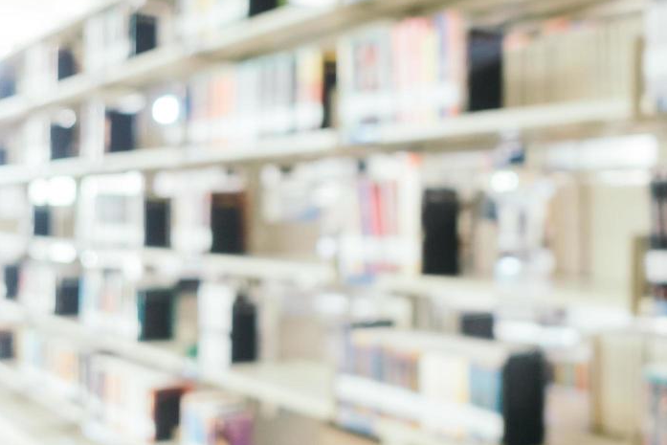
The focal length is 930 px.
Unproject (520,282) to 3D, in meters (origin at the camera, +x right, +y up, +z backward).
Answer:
(0.44, -0.14, -2.18)

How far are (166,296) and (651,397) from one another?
271 cm

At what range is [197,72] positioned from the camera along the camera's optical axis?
3994 millimetres

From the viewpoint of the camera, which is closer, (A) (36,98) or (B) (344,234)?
(B) (344,234)

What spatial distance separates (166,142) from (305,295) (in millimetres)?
972

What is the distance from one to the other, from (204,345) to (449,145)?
1377 millimetres

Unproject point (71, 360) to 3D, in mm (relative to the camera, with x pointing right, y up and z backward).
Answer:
(-1296, -692, -4926)

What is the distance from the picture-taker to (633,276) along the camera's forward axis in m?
1.78

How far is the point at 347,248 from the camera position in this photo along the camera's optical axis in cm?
276

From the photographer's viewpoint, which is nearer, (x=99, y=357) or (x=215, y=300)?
(x=215, y=300)

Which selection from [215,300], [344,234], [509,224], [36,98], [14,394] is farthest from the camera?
[14,394]

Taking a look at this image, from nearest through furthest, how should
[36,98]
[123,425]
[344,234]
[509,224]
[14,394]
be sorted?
[509,224], [344,234], [123,425], [36,98], [14,394]

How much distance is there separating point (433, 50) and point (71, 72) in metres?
3.19

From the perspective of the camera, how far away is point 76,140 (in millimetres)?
5298

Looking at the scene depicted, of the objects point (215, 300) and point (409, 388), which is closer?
point (409, 388)

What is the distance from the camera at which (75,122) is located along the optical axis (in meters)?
5.36

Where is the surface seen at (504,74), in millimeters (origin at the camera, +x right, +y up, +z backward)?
(449, 390, -2400)

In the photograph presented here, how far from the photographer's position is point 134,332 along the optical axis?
13.5ft

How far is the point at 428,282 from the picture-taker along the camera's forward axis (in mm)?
2392

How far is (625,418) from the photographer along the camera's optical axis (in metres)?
2.32

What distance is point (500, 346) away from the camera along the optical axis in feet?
7.67

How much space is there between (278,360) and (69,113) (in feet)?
8.69

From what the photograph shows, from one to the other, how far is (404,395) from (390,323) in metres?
0.36
